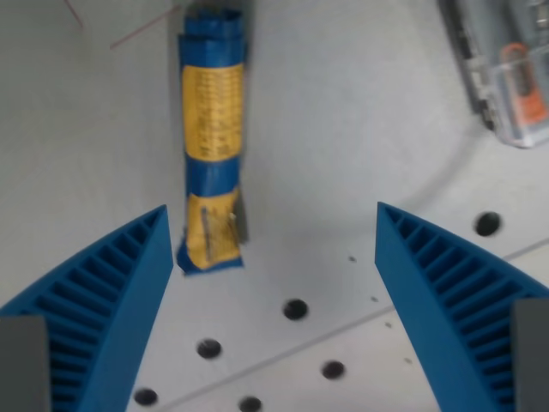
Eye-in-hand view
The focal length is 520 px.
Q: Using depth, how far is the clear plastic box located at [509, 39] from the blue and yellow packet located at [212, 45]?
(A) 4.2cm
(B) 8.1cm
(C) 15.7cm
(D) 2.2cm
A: C
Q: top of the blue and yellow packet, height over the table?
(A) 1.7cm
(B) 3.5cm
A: B
